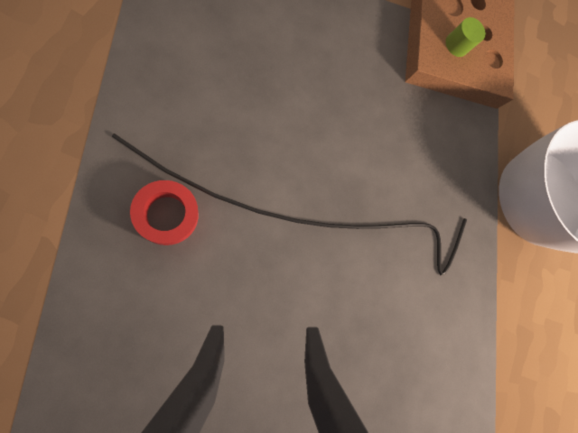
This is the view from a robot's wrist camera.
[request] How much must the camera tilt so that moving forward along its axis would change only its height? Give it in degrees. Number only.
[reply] 17
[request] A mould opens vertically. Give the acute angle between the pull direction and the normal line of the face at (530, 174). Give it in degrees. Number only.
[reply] 83
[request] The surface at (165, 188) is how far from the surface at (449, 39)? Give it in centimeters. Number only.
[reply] 33
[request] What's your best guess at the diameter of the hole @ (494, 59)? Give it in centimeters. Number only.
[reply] 2
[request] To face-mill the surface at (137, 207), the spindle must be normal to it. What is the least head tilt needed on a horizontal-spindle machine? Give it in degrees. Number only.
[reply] 90
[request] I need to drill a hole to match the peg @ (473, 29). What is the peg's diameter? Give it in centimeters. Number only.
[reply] 3
